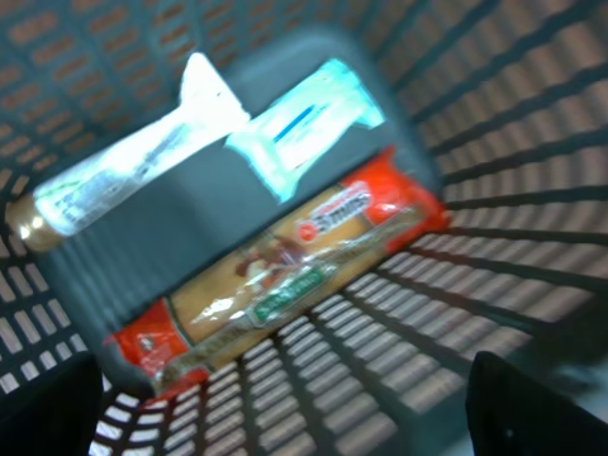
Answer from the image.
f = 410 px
* **lateral gap to the teal wipes pack near column 289, row 137:** Right 11 millimeters.
* **tool tip to the teal wipes pack near column 289, row 137 along axis:** 291 millimeters.
